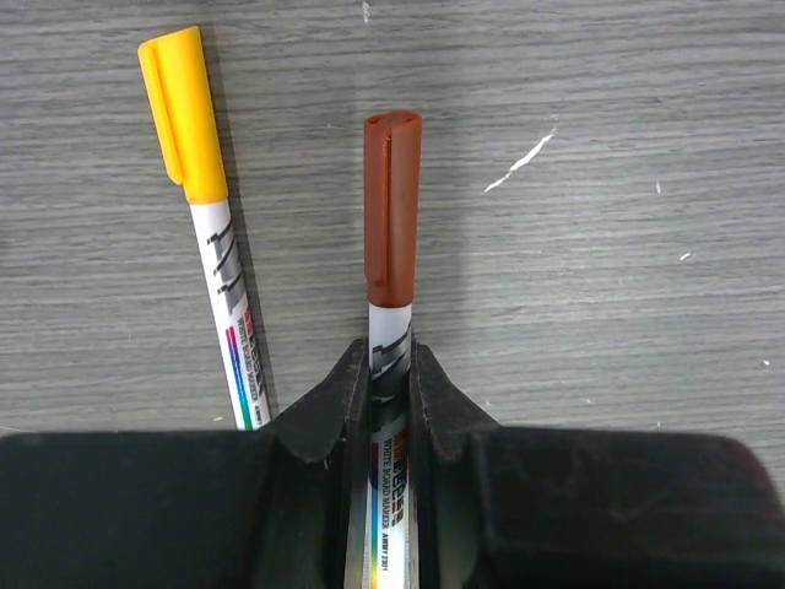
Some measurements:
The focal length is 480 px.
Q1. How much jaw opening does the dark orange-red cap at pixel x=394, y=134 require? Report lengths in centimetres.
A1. 1.1 centimeters

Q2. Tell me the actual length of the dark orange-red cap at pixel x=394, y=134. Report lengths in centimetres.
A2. 4.2 centimeters

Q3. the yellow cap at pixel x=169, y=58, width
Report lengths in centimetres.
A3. 1.4 centimeters

